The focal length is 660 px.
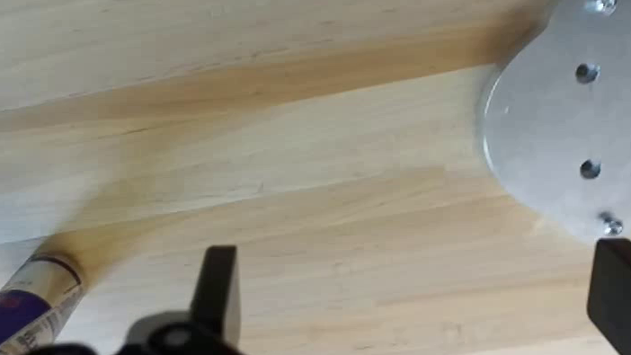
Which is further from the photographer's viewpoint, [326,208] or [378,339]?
[378,339]

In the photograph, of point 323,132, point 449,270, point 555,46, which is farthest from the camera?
point 449,270

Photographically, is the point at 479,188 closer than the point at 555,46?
No

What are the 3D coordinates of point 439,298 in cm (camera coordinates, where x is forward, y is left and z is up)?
(52.6, -9.9, -9.7)

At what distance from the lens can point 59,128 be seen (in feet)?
1.570

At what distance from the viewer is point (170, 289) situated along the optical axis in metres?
0.523

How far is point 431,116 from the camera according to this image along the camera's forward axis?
1.567 feet

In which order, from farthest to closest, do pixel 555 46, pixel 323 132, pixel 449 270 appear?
pixel 449 270, pixel 323 132, pixel 555 46

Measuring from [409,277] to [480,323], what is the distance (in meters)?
0.072

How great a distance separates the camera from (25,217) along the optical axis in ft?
1.645

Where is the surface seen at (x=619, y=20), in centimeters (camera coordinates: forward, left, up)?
(43.8, -19.8, 10.2)

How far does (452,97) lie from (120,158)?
24.7 cm

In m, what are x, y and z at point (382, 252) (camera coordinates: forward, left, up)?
(0.513, -0.052, -0.059)

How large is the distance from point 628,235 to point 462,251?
124 mm

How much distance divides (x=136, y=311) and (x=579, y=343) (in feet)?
1.189

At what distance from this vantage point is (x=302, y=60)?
46.4 centimetres

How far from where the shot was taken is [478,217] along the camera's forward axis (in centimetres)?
50.4

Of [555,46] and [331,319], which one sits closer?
[555,46]

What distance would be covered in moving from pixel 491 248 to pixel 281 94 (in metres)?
0.201

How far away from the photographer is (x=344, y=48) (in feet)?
1.513

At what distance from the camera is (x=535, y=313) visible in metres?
0.531

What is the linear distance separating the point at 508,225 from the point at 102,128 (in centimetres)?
31.3

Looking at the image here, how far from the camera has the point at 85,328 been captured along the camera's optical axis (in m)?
0.534
